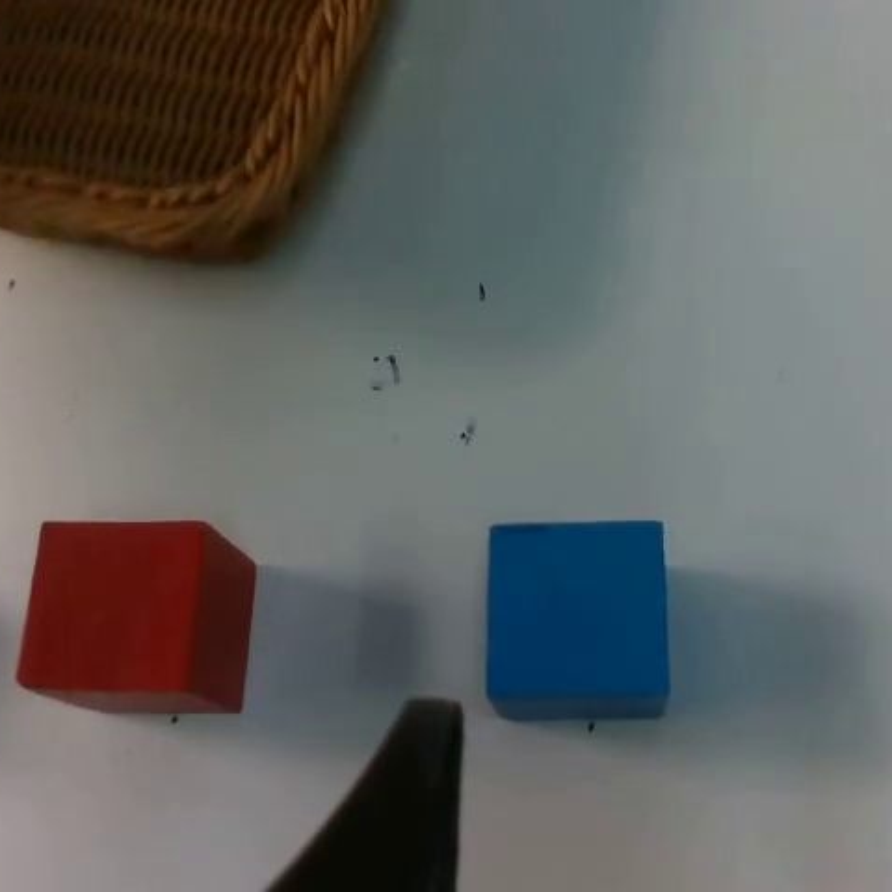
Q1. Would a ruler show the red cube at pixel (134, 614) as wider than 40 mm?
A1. Yep

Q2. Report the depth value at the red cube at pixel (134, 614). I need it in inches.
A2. 12.9

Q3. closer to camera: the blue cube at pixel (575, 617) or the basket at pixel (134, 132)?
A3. blue cube

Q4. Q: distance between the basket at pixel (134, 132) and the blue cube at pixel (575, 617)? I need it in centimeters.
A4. 26.5

